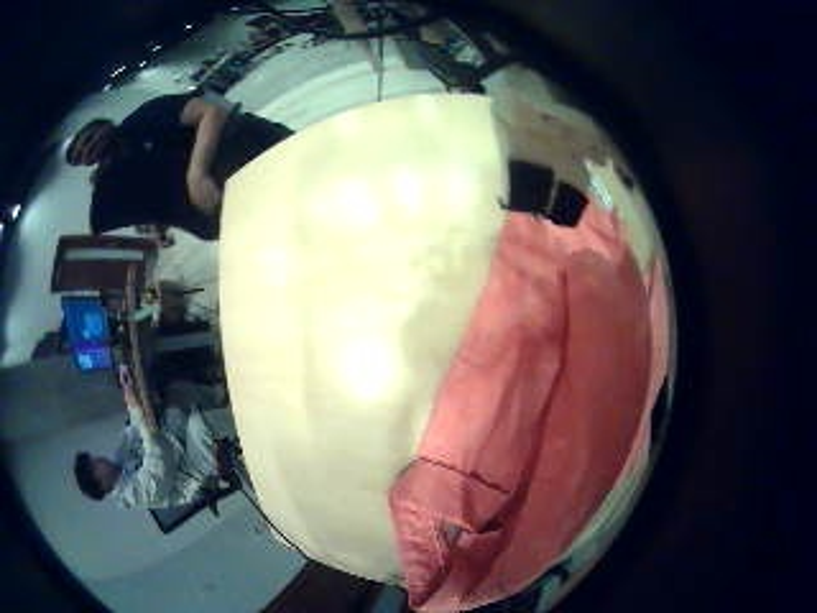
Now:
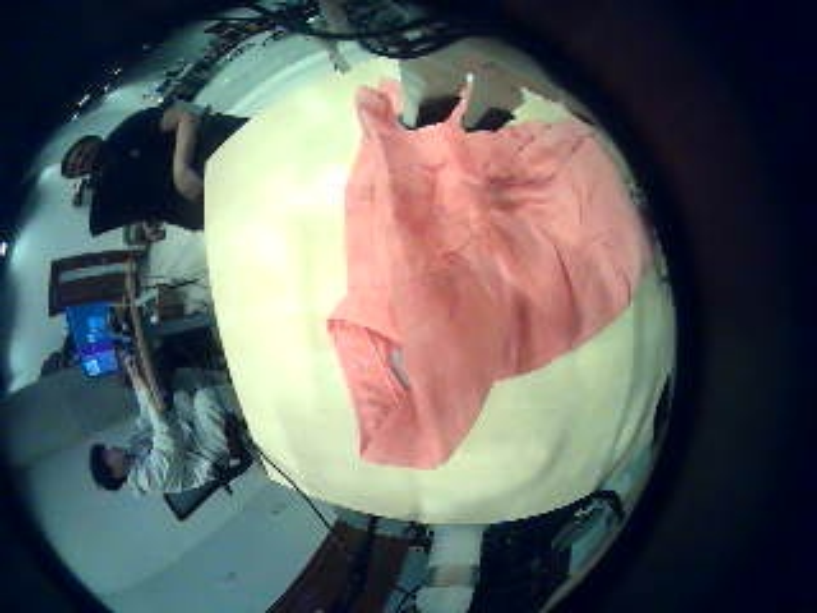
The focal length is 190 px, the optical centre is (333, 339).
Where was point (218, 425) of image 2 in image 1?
[210, 449]
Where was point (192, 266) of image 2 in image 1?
[200, 271]
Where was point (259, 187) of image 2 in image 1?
[305, 261]
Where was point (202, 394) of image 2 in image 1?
[197, 417]
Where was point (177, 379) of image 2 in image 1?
[171, 393]
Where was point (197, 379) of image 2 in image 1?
[193, 398]
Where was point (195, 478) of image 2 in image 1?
[182, 496]
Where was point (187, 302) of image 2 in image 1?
[190, 305]
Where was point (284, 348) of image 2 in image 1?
[319, 468]
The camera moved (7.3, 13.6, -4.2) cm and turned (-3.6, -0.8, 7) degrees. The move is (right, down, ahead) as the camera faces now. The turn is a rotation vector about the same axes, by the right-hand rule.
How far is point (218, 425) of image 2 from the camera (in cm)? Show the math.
In image 1: (210, 449)
Lens distortion: too large to triangulate
Depth ≈ 88.7 cm
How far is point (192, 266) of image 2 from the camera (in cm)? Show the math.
In image 1: (200, 271)
Lens distortion: too large to triangulate
Depth ≈ 168.8 cm
